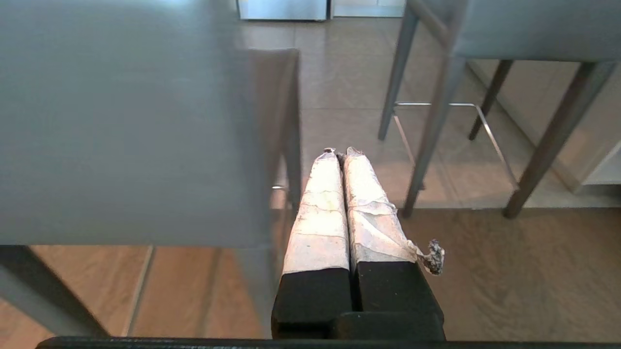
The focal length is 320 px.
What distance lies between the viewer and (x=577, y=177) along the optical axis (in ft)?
3.46

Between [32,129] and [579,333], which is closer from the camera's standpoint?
[32,129]

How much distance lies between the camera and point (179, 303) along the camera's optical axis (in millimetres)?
848

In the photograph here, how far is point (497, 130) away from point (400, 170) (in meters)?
0.56

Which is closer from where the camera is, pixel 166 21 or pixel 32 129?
pixel 166 21

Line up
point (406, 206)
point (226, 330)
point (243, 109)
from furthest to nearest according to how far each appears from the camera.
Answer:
point (406, 206), point (226, 330), point (243, 109)

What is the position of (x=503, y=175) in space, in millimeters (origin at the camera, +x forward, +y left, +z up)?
(1218, -746, 6)

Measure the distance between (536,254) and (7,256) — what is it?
1236 mm

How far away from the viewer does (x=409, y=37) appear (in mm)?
1047

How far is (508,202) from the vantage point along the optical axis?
1045mm

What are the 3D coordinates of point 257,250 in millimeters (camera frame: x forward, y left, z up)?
(346, 60, -81)

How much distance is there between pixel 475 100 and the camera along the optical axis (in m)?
1.61

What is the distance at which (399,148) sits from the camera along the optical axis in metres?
1.34

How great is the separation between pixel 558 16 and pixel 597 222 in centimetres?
80.4

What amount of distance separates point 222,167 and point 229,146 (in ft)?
0.08

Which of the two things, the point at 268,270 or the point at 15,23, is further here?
the point at 268,270

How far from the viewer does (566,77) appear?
1.10 metres

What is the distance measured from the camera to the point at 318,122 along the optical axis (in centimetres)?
145.6

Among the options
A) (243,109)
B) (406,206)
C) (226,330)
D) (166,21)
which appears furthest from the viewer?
(406,206)

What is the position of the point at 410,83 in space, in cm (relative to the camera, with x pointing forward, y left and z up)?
(172.7, -54.2, 51.6)

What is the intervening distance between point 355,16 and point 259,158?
248.0 cm

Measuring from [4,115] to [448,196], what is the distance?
1.17 metres

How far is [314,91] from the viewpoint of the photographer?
164.4 cm
